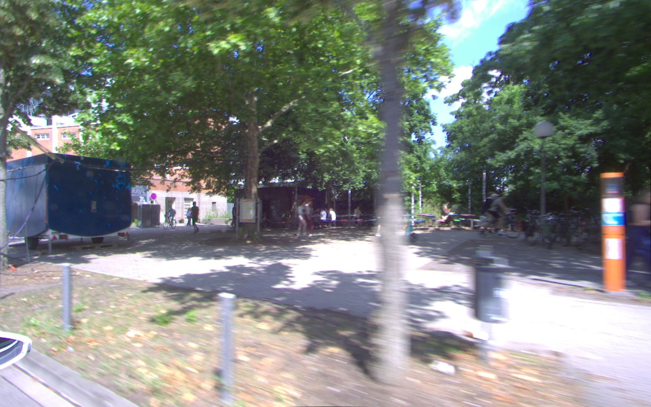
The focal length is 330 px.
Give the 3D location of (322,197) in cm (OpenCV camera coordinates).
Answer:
(-29, -100, 2782)

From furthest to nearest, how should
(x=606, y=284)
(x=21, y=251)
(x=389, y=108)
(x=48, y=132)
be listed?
(x=48, y=132), (x=21, y=251), (x=606, y=284), (x=389, y=108)

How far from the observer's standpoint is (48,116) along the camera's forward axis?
937cm

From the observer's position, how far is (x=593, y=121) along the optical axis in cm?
1740

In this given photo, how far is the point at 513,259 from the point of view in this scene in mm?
8524

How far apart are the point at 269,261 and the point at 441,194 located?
1981 centimetres

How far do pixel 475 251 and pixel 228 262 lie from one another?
7063mm

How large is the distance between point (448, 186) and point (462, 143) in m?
3.26

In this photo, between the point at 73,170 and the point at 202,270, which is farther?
the point at 73,170

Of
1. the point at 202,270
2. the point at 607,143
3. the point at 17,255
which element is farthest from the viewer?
the point at 607,143

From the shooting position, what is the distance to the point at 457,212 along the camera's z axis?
2356 cm

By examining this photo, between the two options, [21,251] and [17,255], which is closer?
[17,255]

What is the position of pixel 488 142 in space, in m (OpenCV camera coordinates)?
(10.01, -3.93, 20.45)

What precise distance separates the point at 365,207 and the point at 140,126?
20.1m

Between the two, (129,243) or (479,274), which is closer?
(479,274)

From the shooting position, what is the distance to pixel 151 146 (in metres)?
13.2

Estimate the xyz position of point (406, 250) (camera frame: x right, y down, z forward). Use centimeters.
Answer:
(63, 31, 262)

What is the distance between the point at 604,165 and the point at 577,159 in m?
1.80

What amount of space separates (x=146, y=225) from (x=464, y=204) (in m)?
24.9

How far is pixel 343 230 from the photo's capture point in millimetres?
18570

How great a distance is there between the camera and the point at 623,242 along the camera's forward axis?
4.94 meters

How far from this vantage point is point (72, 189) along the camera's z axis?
35.0 feet

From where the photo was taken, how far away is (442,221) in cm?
2127
